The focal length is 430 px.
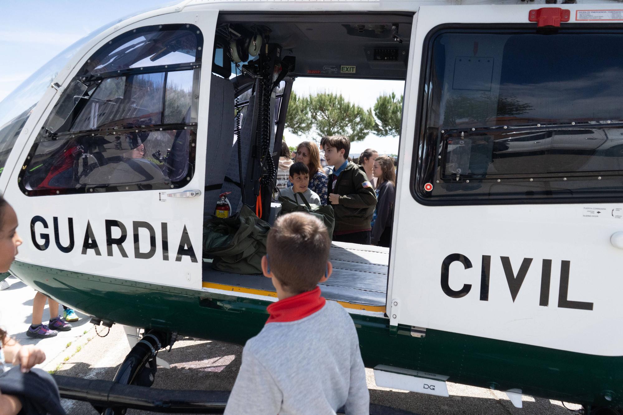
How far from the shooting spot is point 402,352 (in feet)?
7.79

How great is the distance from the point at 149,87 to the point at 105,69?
0.35m

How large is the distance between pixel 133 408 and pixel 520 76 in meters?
2.75

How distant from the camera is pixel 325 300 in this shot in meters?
1.36

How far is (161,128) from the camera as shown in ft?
8.73

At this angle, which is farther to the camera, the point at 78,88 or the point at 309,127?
the point at 309,127

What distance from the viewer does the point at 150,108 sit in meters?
2.69

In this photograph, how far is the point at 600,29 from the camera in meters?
2.10

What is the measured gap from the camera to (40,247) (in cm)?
280

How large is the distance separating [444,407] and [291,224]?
2678 mm

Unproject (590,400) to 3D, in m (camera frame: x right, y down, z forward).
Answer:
(1.42, 0.98, 2.20)

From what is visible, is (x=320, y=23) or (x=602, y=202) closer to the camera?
(x=602, y=202)

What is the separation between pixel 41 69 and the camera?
3029mm

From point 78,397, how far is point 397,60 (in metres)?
3.45

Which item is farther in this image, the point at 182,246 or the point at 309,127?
the point at 309,127

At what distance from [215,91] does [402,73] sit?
1892 mm

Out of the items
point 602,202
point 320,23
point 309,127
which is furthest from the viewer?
point 309,127

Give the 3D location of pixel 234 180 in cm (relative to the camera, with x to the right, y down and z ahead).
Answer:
(-73, -26, 411)

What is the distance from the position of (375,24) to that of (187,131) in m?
1.40

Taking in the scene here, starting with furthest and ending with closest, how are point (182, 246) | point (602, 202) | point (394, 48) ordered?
point (394, 48), point (182, 246), point (602, 202)

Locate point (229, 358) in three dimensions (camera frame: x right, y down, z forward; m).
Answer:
(-0.76, 1.40, 4.02)

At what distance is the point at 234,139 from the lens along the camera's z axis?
4.02 meters

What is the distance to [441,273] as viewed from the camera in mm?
2201
